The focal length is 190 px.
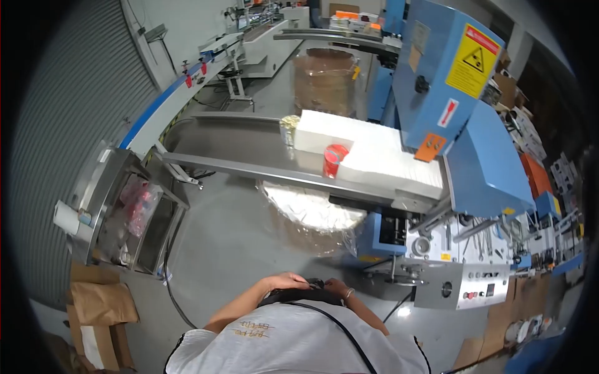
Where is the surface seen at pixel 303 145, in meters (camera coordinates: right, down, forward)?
(-0.001, -0.181, 0.715)

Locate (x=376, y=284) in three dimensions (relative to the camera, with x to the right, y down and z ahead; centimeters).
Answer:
(54.1, 68.2, 123.8)

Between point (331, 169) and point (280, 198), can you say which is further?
point (280, 198)

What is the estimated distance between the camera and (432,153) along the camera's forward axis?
51.2 cm

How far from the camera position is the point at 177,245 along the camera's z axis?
4.582 feet

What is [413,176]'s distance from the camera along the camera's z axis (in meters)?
0.547

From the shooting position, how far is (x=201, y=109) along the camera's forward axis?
233.0 centimetres

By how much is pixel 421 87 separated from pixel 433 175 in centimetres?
32.5

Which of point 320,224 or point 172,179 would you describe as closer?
point 320,224

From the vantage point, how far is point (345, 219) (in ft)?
2.822

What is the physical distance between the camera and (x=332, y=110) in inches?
67.00

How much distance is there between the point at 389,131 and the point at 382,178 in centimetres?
19.5

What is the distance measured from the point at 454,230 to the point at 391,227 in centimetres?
40.4

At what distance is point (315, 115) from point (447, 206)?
0.560 meters

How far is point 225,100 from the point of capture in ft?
7.283

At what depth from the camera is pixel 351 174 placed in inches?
23.58

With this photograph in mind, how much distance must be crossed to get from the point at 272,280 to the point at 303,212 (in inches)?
16.22

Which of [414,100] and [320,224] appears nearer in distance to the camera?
[414,100]

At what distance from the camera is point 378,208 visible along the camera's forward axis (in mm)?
710

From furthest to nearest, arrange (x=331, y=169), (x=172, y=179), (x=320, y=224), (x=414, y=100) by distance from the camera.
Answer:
1. (x=172, y=179)
2. (x=320, y=224)
3. (x=331, y=169)
4. (x=414, y=100)

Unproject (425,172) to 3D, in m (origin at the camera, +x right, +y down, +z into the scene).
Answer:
(0.409, -0.069, 0.553)

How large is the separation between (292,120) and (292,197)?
0.372m

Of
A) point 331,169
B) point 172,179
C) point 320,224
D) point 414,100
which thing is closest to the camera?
point 414,100
